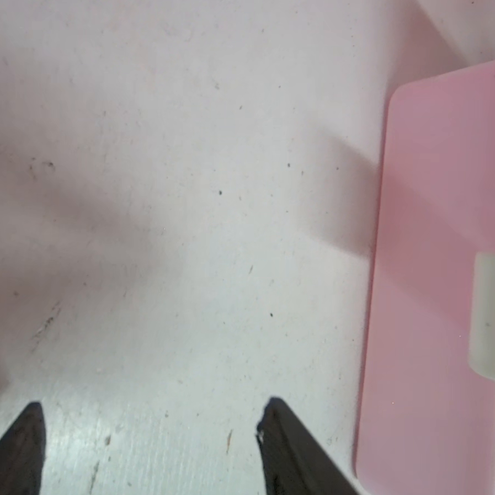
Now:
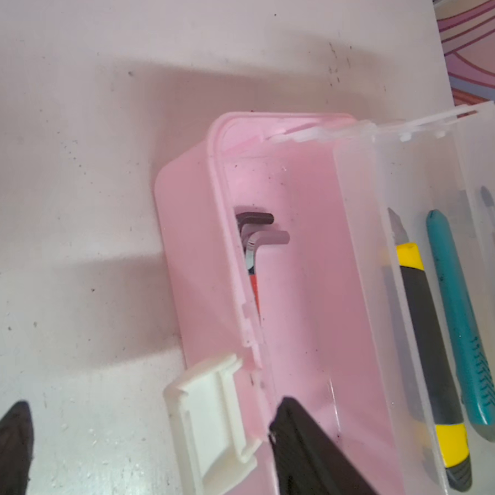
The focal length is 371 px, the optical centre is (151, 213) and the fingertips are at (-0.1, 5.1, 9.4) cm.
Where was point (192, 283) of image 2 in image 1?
[425, 198]
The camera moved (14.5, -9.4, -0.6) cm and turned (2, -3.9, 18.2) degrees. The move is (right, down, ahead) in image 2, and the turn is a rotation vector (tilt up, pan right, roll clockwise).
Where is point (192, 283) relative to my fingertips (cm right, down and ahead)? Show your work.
In image 1: (425, 198)
Lens distortion: small
Without the rotation = (425, 198) rotated by (-2, 3.9, -18.2) degrees = (447, 117)
Parallax in x = 447 − 192 = 255 px
Pixels from centre = 447 − 151 = 296 px
Depth = (focal length × move right − pixels from centre × move ahead) / parallax = (371 × 14.5 − 296 × (-0.6)) / 255 = (5379.5 − (-177.6)) / 255 = 5557.1 / 255 = 21.8 cm
Right of the camera ≈ 2.4 cm
Down from the camera ≈ 3.9 cm
From the fingertips = (right, down, depth) − fingertips = (2.4, 3.9, 21.8) − (-0.1, 5.1, 9.4) = (2.5, -1.2, 12.4) cm
Between the fingers? no
